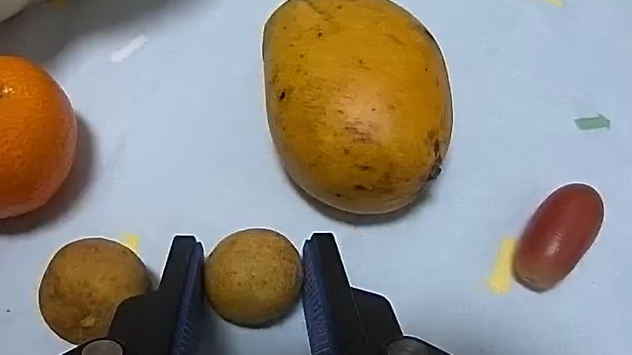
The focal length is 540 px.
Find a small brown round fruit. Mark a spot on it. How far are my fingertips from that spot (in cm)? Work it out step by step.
Where the fingertips would meet: pixel (255, 257), depth ≈ 12.9 cm
Small brown round fruit: pixel (255, 266), depth ≈ 10.9 cm
Ahead = object depth − fingertip depth = 10.9 − 12.9 = -2.0 cm
Right of the fingertips ≈ 0.0 cm
Down from the fingertips ≈ -0.4 cm
Distance = √(ahead² + right² + down²) = √((-2.0)² + 0.0² + (-0.4)²) = 2.0 cm
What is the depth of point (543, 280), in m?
0.111
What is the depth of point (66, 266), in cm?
10.9
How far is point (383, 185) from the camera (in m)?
0.116
